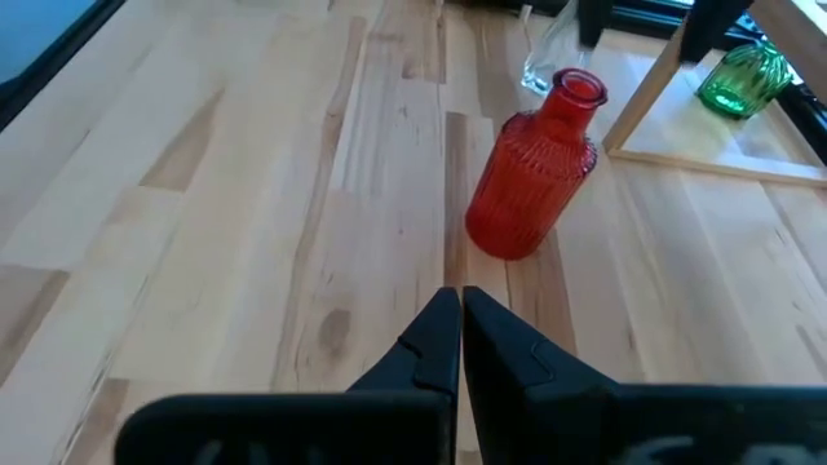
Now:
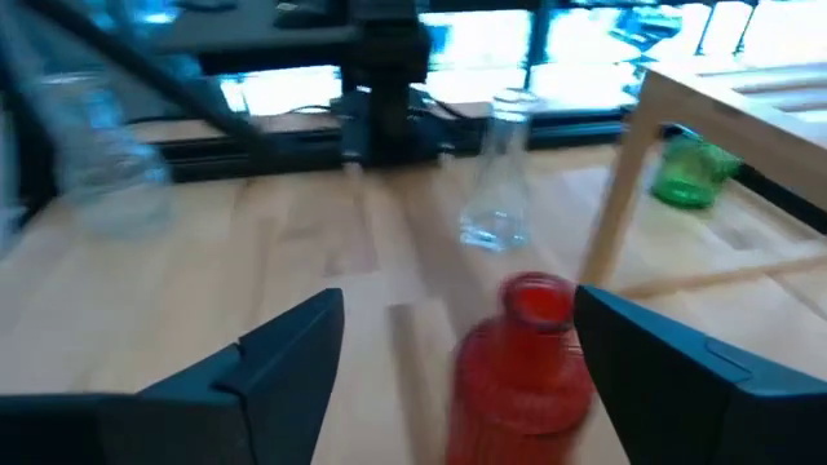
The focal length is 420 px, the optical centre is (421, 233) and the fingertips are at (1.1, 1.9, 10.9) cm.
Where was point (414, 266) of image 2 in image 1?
[474, 89]
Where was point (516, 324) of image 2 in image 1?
[560, 100]
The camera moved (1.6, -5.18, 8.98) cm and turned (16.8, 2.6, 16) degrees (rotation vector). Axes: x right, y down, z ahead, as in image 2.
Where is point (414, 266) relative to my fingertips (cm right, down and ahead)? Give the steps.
In image 1: (474, 89)
Lens distortion: small
With the camera's turn undone = (474, 89) rotated by (-16.8, -2.6, -16) degrees = (430, 210)
Parallax in y = 210 - 266 = -56 px
Pixels from centre = 210 - 233 = -23 px
Depth = (focal length · move down - pixels from centre · move ahead) / parallax = (420 · (-5.18) - (-23) · 8.98) / (-56) = (-2175.6 - (-206.54)) / (-56) = -1969.06 / (-56) = 35.2 cm
Right of the camera = (x - centre x) · depth / focal length = (414 - 421) · 35.2 / 420 = -0.6 cm
Down from the camera = (y - centre y) · depth / focal length = (266 - 233) · 35.2 / 420 = 2.8 cm
Offset = (right, down, depth) - fingertips = (-0.6, 2.8, 35.2) - (1.1, 1.9, 10.9) = (-1.7, 0.9, 24.3) cm
Between the fingers? no
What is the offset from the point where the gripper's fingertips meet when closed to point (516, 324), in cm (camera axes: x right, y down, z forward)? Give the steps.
In image 1: (560, 100)
Lens distortion: small
With the camera's turn undone = (560, 100) rotated by (-16.8, -2.6, -16) degrees = (509, 199)
Parallax in y = 199 - 324 = -125 px
Pixels from centre = 199 - 233 = -34 px
Depth = (focal length · move down - pixels from centre · move ahead) / parallax = (420 · (-5.18) - (-34) · 8.98) / (-125) = (-2175.6 - (-305.32)) / (-125) = -1870.28 / (-125) = 15.0 cm
Right of the camera = (x - centre x) · depth / focal length = (516 - 421) · 15.0 / 420 = 3.4 cm
Down from the camera = (y - centre y) · depth / focal length = (324 - 233) · 15.0 / 420 = 3.2 cm
Offset = (right, down, depth) - fingertips = (3.4, 3.2, 15.0) - (1.1, 1.9, 10.9) = (2.3, 1.3, 4.1) cm
Between the fingers? no
